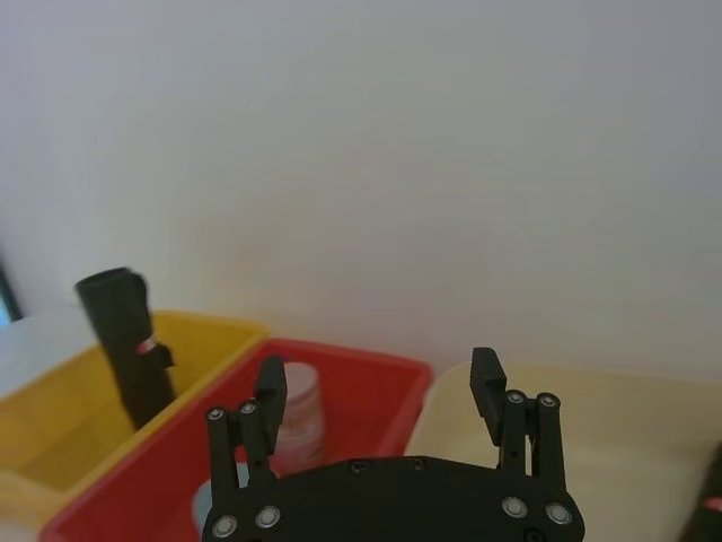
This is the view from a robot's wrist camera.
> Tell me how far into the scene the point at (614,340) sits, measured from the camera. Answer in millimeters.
371 millimeters
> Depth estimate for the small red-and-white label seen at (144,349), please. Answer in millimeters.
403 millimeters
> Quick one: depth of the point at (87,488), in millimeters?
286 millimeters
